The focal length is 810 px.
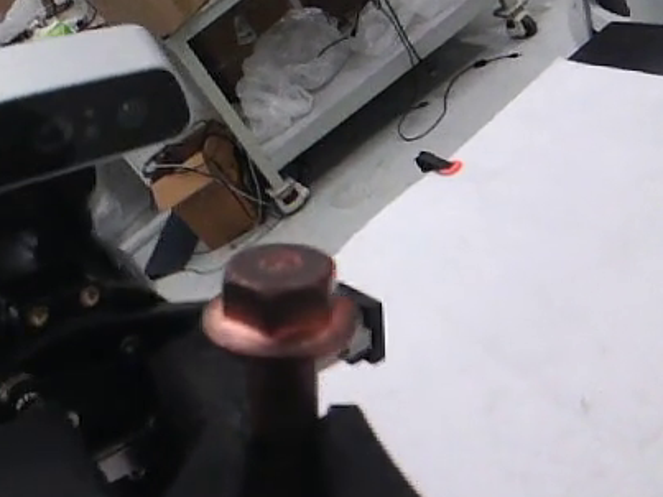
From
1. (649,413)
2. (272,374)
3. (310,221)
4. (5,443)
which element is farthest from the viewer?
(310,221)

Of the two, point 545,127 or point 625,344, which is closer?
point 625,344

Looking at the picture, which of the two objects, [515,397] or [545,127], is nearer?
[515,397]

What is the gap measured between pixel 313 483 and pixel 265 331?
24mm

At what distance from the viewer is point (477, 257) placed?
693 millimetres

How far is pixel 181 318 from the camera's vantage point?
225 mm

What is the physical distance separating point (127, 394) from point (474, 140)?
677 millimetres

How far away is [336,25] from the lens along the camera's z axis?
323.8 centimetres

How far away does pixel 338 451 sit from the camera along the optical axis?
108 mm

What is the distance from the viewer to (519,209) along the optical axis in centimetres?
71.2

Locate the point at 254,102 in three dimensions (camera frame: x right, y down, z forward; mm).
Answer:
(-292, -551, 3056)

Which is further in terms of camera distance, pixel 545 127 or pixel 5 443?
pixel 545 127

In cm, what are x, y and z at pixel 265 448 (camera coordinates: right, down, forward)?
(-0.8, 2.6, 10.4)

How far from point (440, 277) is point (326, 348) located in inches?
24.07

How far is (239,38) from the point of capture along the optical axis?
10.638 ft

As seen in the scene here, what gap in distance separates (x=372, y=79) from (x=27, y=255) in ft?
9.46

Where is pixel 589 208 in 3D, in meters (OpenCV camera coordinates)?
(0.205, -0.032, 0.662)

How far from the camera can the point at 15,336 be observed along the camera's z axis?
0.20 meters

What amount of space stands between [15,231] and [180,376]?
57 mm

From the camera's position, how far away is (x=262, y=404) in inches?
4.01

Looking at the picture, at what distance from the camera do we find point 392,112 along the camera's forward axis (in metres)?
3.18

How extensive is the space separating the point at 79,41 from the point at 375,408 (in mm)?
467

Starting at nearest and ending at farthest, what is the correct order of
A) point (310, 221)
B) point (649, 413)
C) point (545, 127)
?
1. point (649, 413)
2. point (545, 127)
3. point (310, 221)
